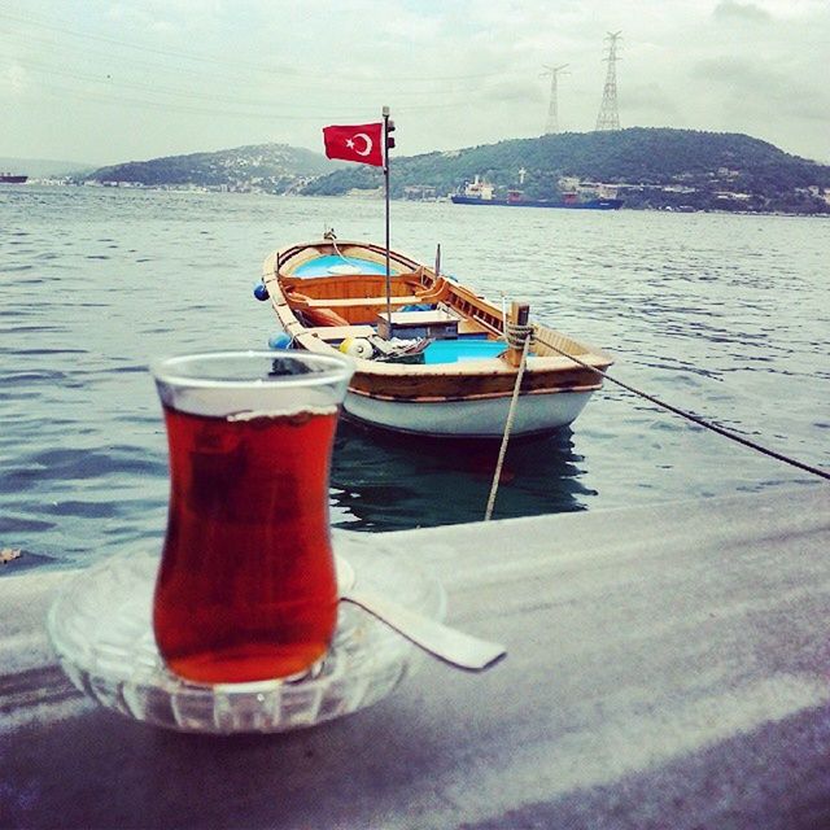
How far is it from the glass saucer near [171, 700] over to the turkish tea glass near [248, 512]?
Close to 2.1 inches.
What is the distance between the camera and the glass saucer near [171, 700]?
About 13.5 inches.
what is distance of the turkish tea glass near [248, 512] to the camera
Close to 13.8 inches.
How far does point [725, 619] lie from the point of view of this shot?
I'd say 14.6 inches.
